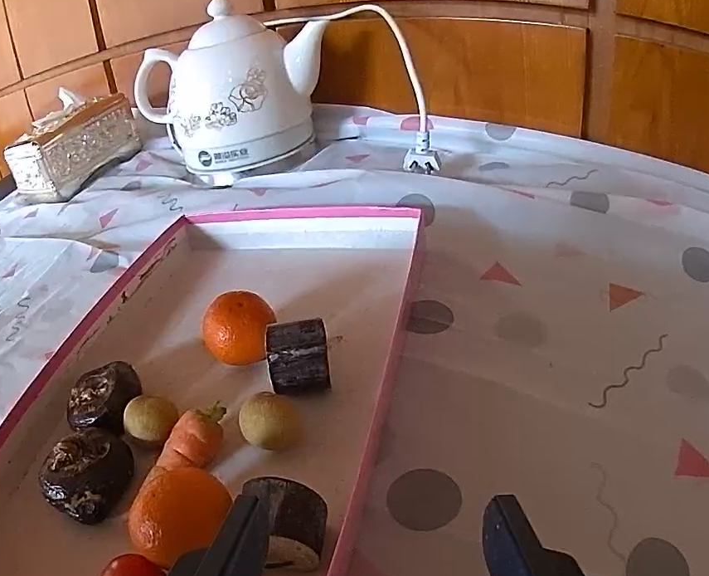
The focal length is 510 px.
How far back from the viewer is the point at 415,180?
39.3 cm

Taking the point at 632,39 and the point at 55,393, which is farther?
the point at 632,39

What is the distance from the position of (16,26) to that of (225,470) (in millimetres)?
1145

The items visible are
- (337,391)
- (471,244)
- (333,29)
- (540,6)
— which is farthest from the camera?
(333,29)

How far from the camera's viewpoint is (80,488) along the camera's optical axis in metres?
0.183

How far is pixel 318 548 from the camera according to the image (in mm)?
164

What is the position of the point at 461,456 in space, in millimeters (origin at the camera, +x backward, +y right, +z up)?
(-210, 47, -73)

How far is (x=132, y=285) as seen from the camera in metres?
0.322

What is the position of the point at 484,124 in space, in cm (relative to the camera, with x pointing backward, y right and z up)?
(-49.1, 12.9, 17.0)

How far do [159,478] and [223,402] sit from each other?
0.253 ft

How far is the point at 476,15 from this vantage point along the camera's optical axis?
457 mm

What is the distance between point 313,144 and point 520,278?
0.321m

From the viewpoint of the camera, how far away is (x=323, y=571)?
0.546 ft

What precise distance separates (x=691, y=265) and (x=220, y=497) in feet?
1.123

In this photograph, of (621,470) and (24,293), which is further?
(24,293)

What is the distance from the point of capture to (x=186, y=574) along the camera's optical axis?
79mm

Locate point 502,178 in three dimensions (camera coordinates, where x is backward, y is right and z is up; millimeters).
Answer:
(-444, 132, 103)

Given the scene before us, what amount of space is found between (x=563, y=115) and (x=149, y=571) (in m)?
0.505

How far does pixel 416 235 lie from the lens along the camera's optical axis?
1.005 feet

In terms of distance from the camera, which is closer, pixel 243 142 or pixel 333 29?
pixel 243 142

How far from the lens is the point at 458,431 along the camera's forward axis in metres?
0.222

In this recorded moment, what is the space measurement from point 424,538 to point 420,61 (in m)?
0.483

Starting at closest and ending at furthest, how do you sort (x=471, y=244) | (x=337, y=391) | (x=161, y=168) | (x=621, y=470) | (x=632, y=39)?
(x=621, y=470)
(x=337, y=391)
(x=471, y=244)
(x=632, y=39)
(x=161, y=168)
